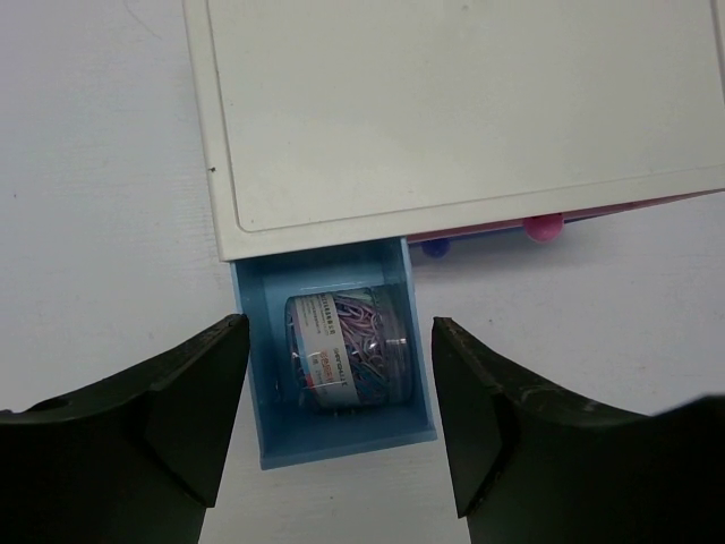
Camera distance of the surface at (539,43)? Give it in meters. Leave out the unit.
0.182

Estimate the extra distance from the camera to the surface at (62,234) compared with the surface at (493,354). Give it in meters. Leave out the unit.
0.222

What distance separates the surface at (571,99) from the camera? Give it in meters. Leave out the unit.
0.183

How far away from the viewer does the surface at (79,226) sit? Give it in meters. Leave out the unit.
0.329

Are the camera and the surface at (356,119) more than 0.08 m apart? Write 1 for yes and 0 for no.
1

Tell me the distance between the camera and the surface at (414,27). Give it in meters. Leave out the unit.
0.181

